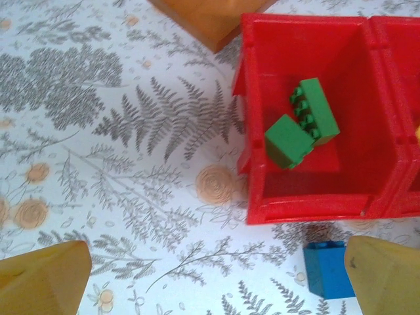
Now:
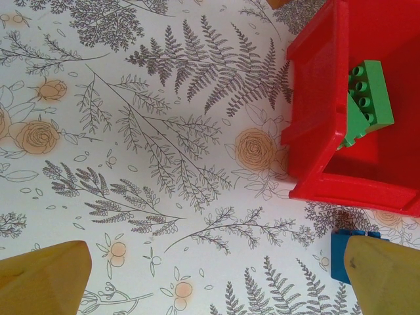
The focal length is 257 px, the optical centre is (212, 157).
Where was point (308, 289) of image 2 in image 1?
[287, 306]
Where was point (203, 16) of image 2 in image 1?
[152, 78]
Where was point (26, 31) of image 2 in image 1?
[13, 130]
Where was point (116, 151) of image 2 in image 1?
[94, 212]
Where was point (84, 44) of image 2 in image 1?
[58, 128]
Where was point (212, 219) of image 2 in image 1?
[184, 255]
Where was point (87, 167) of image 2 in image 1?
[72, 230]
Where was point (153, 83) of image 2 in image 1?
[118, 147]
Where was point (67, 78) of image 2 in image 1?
[48, 160]
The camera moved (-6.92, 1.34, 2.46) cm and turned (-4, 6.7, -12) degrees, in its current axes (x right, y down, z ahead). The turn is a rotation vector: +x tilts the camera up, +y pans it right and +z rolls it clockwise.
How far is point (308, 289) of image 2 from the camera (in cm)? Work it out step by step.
Match in image 1: (287, 306)
Lens distortion: small
With the camera's turn undone = (287, 306) rotated by (4, -6.7, 12) degrees = (225, 289)
Parallax in x = 225 - 308 = -83 px
Pixels from centre = 225 - 212 = 13 px
Depth = (focal length * move right - pixels from centre * move ahead) / parallax = (257 * (-6.92) - 13 * 2.46) / (-83) = (-1778.44 - 31.98) / (-83) = -1810.42 / (-83) = 21.8 cm
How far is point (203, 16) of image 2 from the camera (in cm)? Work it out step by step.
Match in image 1: (152, 78)
Lens distortion: small
With the camera's turn undone = (152, 78) rotated by (4, -6.7, 12) degrees = (138, 40)
Parallax in x = 138 - 203 = -65 px
Pixels from centre = 138 - 212 = -74 px
Depth = (focal length * move right - pixels from centre * move ahead) / parallax = (257 * (-6.92) - (-74) * 2.46) / (-65) = (-1778.44 - (-182.04)) / (-65) = -1596.4 / (-65) = 24.6 cm
